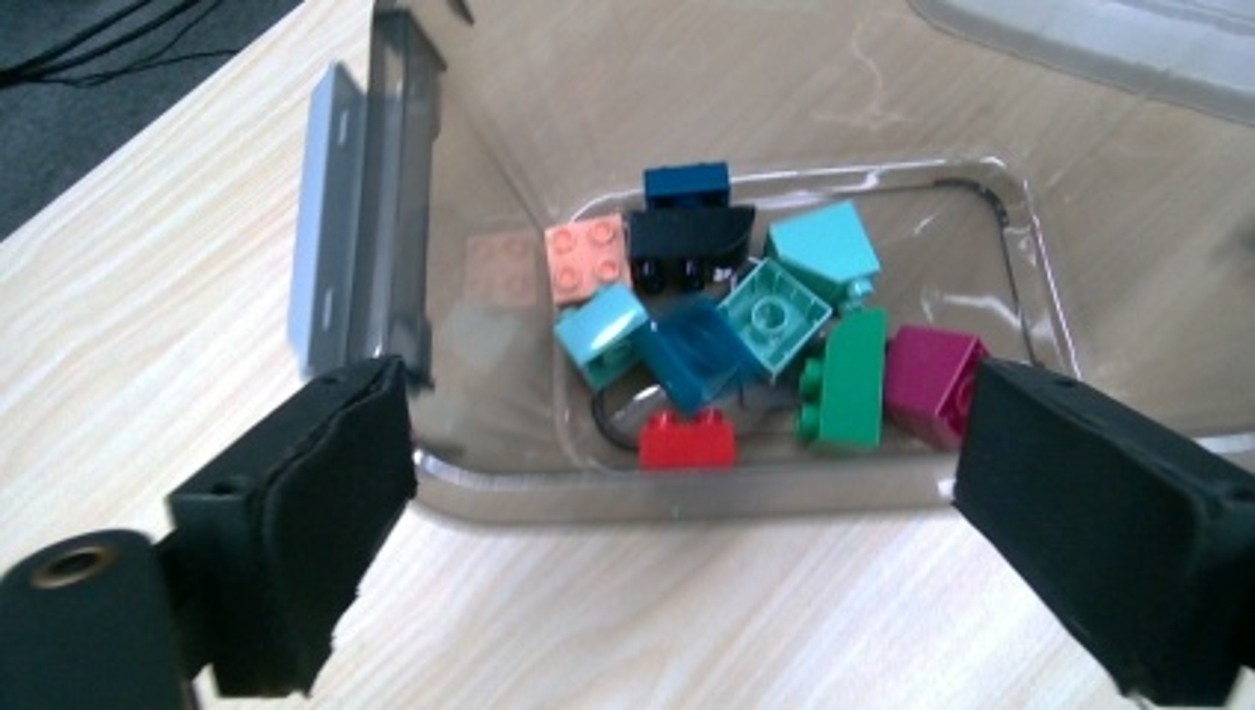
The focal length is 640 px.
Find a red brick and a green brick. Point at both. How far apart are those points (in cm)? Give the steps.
Red brick: at (688, 439), depth: about 21.8 cm
Green brick: at (842, 383), depth: about 21.7 cm
Difference across the image: about 5.5 cm
Depth difference = 21.8 - 21.7 = 0.1 cm
Distance = sqrt(difference across the image^2 + depth difference^2) = sqrt(5.5^2 + 0.1^2) = 5.5 cm
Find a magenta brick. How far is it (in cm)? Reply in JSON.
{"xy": [930, 383], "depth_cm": 21.6}
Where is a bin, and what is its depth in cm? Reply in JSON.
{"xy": [664, 102], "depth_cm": 29.8}
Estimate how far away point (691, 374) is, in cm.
22.8
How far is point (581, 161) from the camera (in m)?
0.289
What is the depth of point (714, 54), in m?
0.302
